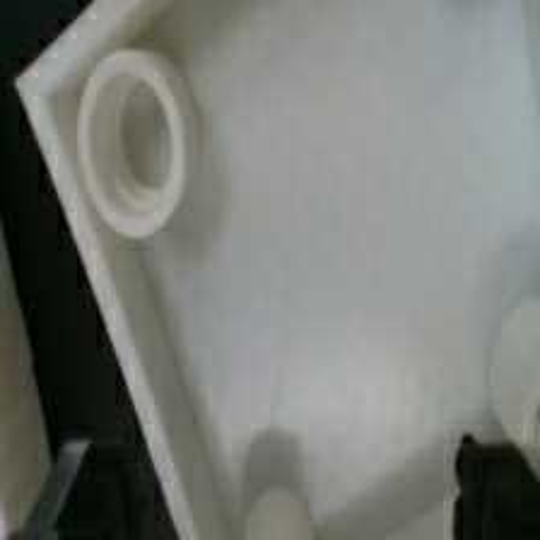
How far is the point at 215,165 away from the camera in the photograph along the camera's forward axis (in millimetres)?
147

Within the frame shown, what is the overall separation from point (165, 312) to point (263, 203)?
0.048 m

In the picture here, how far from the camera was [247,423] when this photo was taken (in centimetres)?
16.6

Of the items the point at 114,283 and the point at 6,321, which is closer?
the point at 114,283

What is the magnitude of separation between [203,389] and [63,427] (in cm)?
6.2

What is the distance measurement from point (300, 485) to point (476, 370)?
8.1cm

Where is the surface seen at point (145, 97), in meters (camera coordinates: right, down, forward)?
(-0.047, -0.035, 0.142)

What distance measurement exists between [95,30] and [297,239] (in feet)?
0.267

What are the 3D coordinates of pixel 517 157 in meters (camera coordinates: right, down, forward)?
(0.094, -0.024, 0.148)

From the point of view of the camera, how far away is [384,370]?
6.41 inches

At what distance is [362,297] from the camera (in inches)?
6.19

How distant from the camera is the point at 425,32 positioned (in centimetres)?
14.0

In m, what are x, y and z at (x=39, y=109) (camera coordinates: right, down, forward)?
(-0.072, -0.027, 0.117)

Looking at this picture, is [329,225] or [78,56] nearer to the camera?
[78,56]

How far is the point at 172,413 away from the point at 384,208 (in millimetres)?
94

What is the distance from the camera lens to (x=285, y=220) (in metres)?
0.151

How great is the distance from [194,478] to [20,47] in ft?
0.368

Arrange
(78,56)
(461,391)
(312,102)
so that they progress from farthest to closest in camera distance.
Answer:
(461,391)
(312,102)
(78,56)

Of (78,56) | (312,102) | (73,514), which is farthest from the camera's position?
(312,102)

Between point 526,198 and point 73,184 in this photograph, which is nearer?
point 73,184

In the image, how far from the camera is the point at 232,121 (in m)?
0.145

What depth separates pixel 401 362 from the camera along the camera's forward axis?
0.532ft

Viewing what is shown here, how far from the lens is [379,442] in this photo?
0.168m
